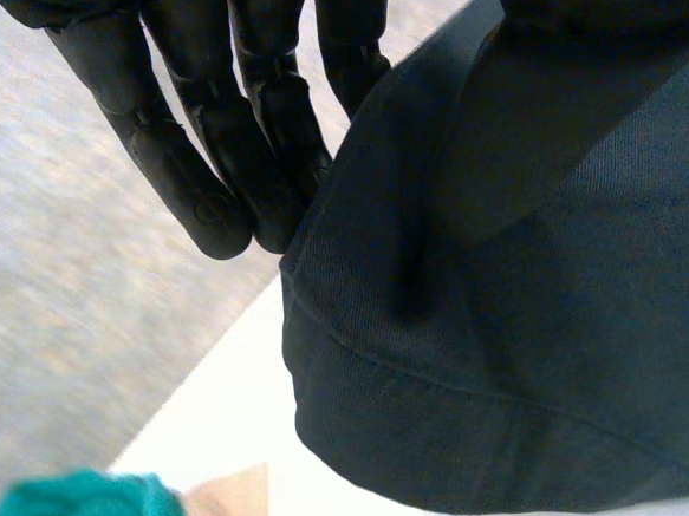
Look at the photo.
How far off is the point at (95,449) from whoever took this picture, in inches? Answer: 23.7 in
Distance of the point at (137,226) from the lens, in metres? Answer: 0.592 m
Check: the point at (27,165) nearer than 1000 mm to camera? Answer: yes
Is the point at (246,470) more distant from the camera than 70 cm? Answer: no
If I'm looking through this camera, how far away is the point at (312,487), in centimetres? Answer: 36.4 cm
